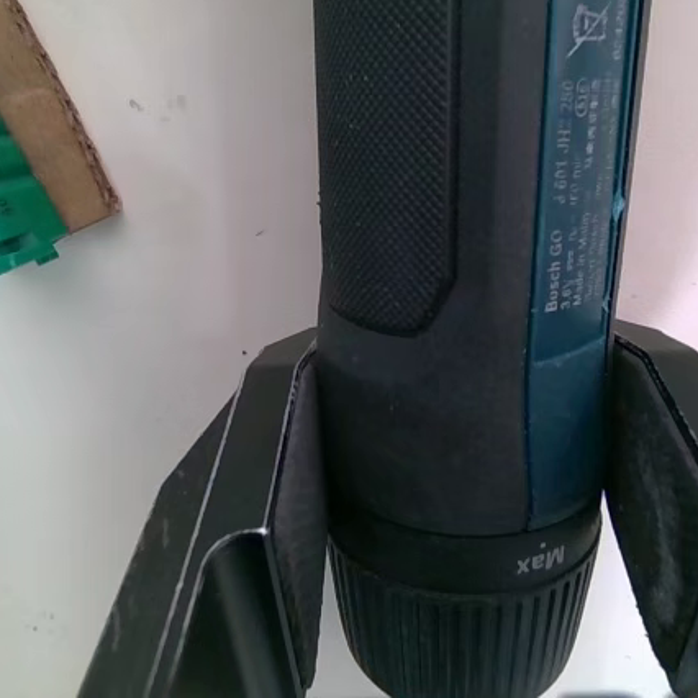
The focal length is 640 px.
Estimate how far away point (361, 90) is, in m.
0.07
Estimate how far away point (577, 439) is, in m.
0.08
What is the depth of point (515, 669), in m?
0.08
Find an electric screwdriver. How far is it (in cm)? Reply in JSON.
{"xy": [480, 46], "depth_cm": 6.1}
